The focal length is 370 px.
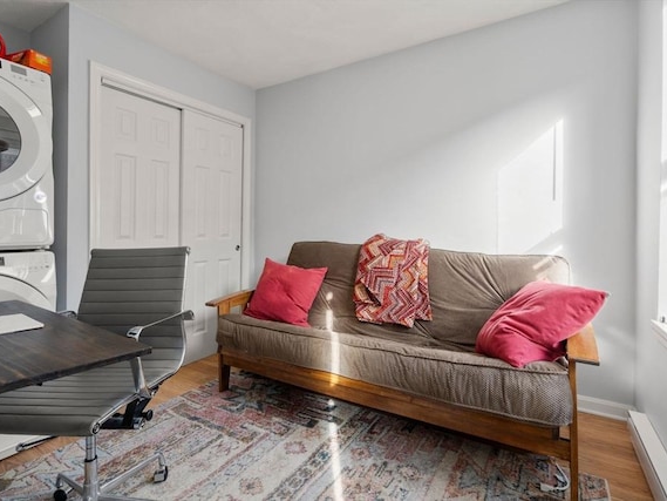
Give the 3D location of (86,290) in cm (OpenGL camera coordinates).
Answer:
(-115, -19, -170)

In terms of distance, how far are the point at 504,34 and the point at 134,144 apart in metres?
2.61

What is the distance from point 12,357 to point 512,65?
2797 mm

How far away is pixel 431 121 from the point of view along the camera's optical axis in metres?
2.61

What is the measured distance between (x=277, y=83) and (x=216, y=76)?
536 millimetres

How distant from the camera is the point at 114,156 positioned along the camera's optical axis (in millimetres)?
2485

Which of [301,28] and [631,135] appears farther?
[301,28]

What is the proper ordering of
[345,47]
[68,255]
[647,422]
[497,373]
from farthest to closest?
1. [345,47]
2. [68,255]
3. [647,422]
4. [497,373]

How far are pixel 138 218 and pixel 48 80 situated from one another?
97cm

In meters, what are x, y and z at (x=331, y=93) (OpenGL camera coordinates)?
(-0.02, 1.31, -3.05)

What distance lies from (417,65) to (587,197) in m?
1.45

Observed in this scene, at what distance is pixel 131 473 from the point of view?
58.7 inches

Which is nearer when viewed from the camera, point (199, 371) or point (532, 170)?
point (532, 170)

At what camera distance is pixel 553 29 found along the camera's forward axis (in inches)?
86.9

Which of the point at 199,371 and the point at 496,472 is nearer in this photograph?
the point at 496,472

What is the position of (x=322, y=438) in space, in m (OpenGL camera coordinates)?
(-0.06, -0.99, -1.92)

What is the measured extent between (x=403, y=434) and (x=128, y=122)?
8.82ft

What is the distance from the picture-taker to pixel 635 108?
2.02m

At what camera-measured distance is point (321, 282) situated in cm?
264

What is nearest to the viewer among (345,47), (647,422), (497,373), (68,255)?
(497,373)

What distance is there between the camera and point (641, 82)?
6.41 feet

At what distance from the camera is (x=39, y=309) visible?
141cm

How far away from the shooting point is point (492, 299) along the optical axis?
2136 millimetres
